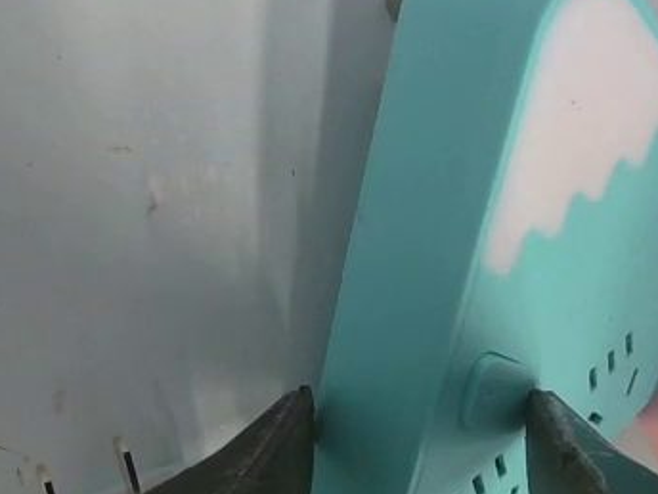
Next, the distance between pixel (157,213) and pixel (471,269). Measure in cm. Roughly is fine. Reply in plain English.
Straight line: 6 cm.
Is pixel (37,125) farther from the camera than pixel (312,401), or is it the other way around? Reply in plain English.
Pixel (312,401).
What's the distance between pixel (312,401) and pixel (37,125) (cm)? Roughly is fine. Reply in plain English.
Close to 7 cm.
What is the distance between pixel (27,380) and pixel (559,299), measured point to point (cm)? Roughly is fine. Reply in plain English.
approx 10 cm
What is the distance between the camera and pixel (471,269) (cm)? Roughly is fine. Reply in plain English.
It's 12 cm away.
How far off is pixel (157,213) from whoever took this picture (cm)? Roughly is fine. Reply in plain English.
It's roughly 14 cm from the lens.
